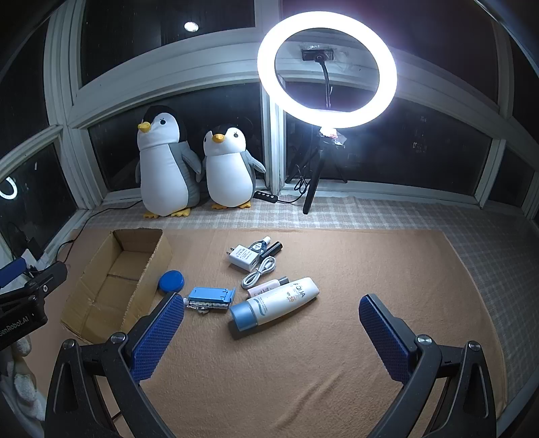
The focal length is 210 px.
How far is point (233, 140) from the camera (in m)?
0.436
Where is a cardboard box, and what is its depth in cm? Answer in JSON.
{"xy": [117, 286], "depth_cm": 34.2}
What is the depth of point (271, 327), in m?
0.297
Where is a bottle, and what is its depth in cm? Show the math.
Position in the image: (276, 303)
Edges: (270, 290), (280, 316)
Apparent size = √((280 - 270)² + (316 - 290)²) = 28 px
Real size ≈ 4.3 cm
Depth = focal length · real size / apparent size = 210 · 4.3 / 28 = 32.2 cm
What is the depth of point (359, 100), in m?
0.418
